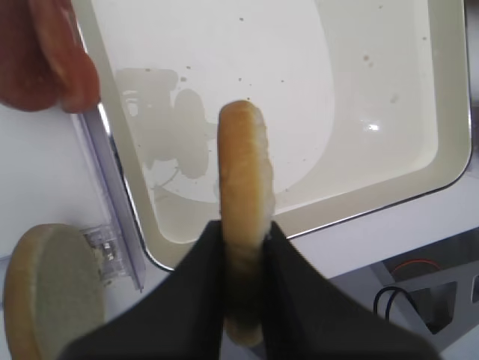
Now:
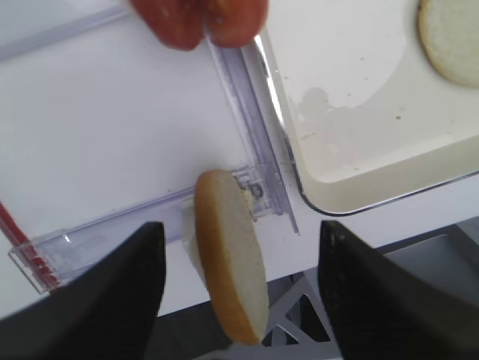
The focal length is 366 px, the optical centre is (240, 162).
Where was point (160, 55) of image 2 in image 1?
[23, 117]
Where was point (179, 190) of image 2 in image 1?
hidden
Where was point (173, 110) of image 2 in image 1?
[30, 167]
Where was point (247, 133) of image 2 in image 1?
[102, 193]
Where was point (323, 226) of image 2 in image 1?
on the gripper
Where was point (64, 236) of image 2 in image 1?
out of view
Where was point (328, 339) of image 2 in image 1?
out of view
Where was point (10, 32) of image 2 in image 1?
out of view
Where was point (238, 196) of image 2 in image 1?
[80, 249]
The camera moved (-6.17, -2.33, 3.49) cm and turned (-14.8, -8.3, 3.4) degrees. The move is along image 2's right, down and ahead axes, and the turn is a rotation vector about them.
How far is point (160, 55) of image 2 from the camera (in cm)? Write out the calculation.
Same point in image 1: (23, 117)
Lens distortion: small
With the camera's turn undone = (23, 117) rotated by (14.8, 8.3, -3.4) degrees = (74, 34)
Parallax in x = 74 - 160 = -86 px
Pixels from centre = 74 - 240 = -166 px
Depth = (focal length * move right - pixels from centre * move ahead) / parallax = (366 * (-6.17) - (-166) * 3.49) / (-86) = (-2258.22 - (-579.34)) / (-86) = -1678.88 / (-86) = 19.5 cm
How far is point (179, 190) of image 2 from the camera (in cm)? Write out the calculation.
Same point in image 1: hidden, so can't triangulate
Depth: about 23.9 cm
